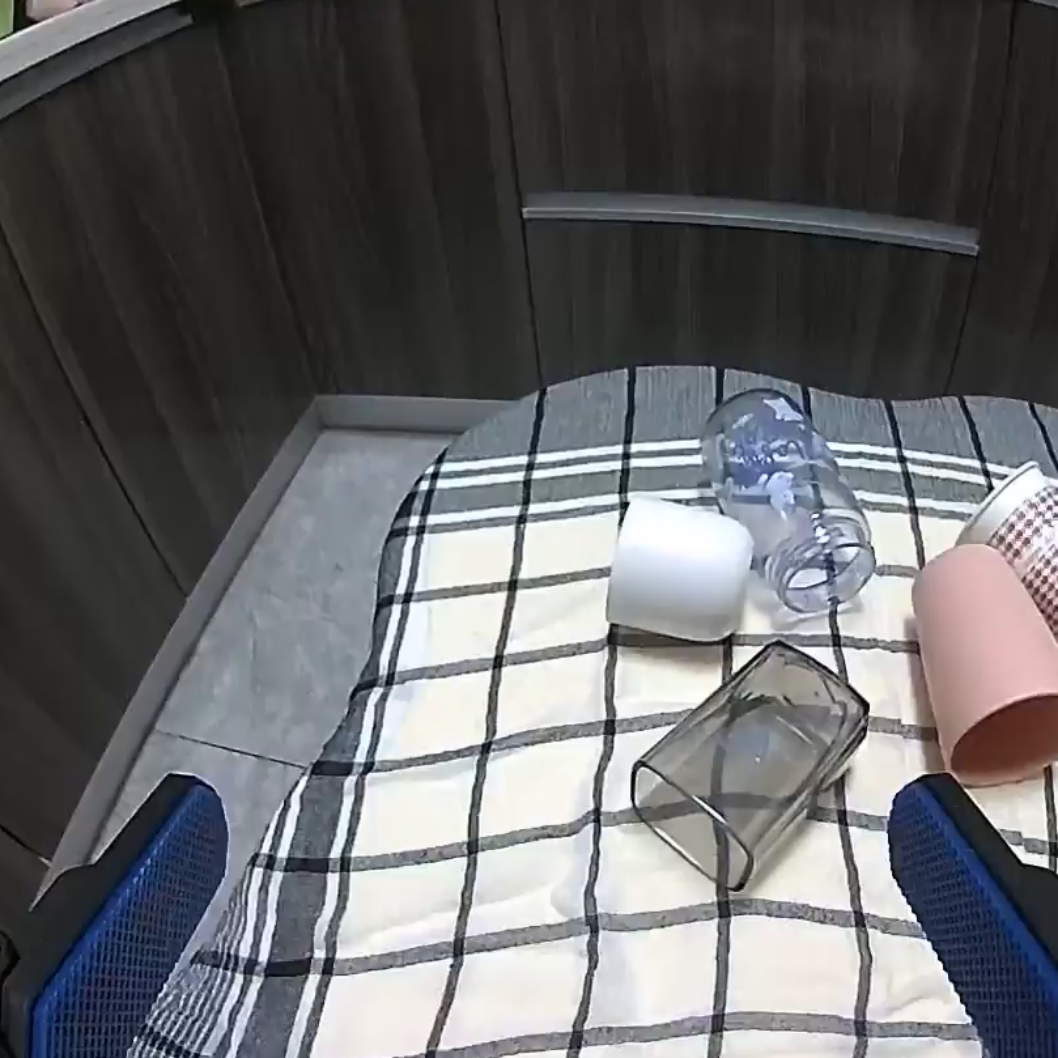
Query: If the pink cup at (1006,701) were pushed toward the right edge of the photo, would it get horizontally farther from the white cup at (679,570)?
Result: yes
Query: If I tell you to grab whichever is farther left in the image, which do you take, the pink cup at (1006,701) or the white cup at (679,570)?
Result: the white cup
